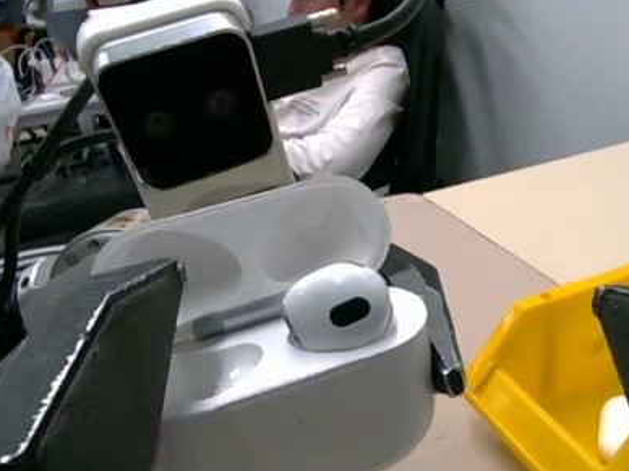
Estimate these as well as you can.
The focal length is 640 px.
(1) Compute the depth of the earbud in camera coordinates. [cm] Tell me briefly.
Solution: Depth: 12.2 cm.
(2) Please estimate how far the case at (x=273, y=424) lies from the earbud at (x=338, y=308). [cm] Answer in a sentence.
Solution: It comes to 2.4 cm.
(3) The earbud width (cm)? Tell me briefly.
Solution: Probably around 2.1 cm.
